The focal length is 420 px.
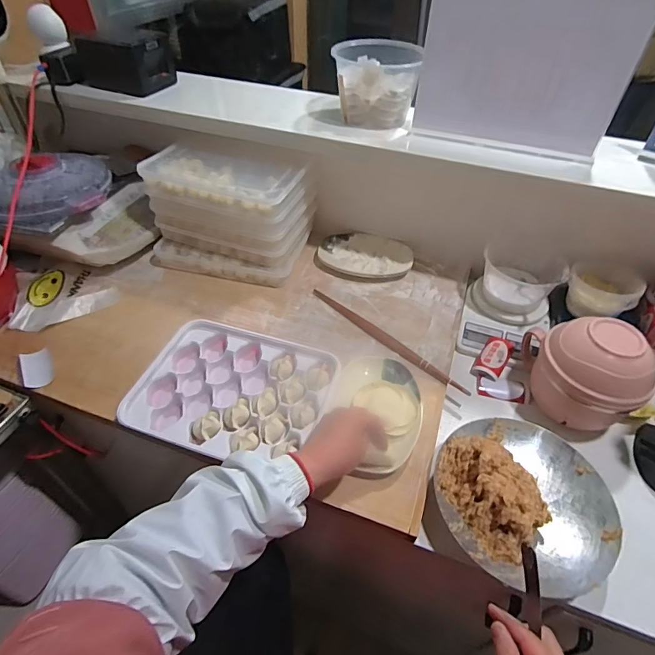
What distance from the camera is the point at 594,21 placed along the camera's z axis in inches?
22.71

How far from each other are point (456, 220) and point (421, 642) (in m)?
1.047

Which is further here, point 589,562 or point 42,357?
point 42,357

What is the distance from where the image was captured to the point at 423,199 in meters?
0.895

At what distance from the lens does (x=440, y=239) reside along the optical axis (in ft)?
3.025

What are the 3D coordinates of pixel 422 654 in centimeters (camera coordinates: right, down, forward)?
(24.1, 82.5, 105.6)

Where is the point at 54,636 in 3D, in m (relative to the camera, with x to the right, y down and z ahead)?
(-0.192, 0.217, 0.294)

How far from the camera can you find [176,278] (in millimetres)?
843

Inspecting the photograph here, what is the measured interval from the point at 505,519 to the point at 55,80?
1131 mm

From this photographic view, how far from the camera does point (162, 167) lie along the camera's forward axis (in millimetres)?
793

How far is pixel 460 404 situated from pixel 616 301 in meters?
0.338

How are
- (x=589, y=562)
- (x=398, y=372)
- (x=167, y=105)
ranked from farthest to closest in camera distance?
(x=167, y=105)
(x=398, y=372)
(x=589, y=562)

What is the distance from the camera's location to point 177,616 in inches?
13.98

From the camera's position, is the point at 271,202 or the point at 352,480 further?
the point at 271,202

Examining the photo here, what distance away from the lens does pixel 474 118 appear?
72.2cm

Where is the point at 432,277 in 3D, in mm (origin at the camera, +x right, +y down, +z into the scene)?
(222, -105, 880)

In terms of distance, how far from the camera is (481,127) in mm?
727

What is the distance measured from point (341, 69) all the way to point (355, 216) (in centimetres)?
29.0

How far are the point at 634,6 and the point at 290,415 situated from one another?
716mm

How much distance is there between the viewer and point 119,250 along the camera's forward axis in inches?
32.45

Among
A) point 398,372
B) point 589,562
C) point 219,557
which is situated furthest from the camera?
point 398,372

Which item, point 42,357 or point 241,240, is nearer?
point 42,357

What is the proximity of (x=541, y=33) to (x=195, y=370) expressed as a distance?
729mm
